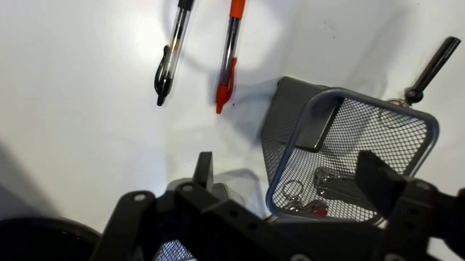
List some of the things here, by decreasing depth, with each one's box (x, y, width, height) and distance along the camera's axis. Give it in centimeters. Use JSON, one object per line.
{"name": "black mesh basket", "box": [261, 77, 177, 147], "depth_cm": 29.3}
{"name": "black round container", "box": [0, 218, 100, 43], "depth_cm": 29.0}
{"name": "red pen", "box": [215, 0, 30, 114], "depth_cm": 25.8}
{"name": "black pen", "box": [154, 0, 40, 106], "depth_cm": 25.0}

